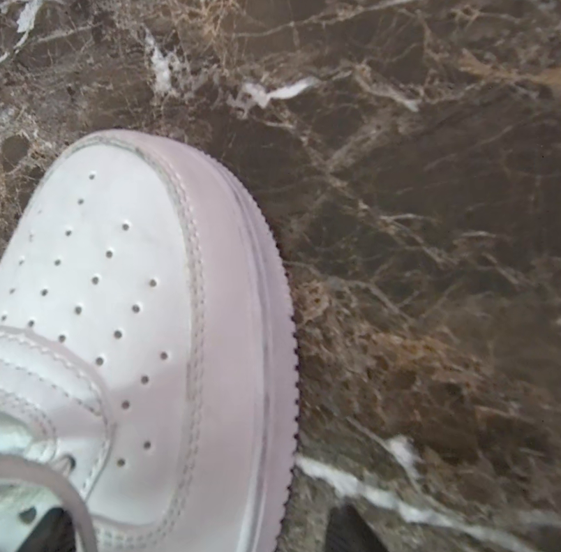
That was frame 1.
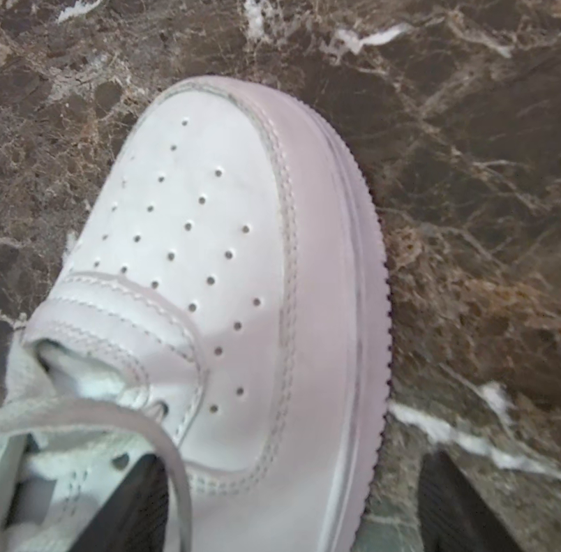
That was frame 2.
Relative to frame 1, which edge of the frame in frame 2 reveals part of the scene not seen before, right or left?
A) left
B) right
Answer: A)
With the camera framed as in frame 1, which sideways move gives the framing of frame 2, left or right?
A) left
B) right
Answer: A)
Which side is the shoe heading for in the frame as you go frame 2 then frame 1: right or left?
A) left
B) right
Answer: A)
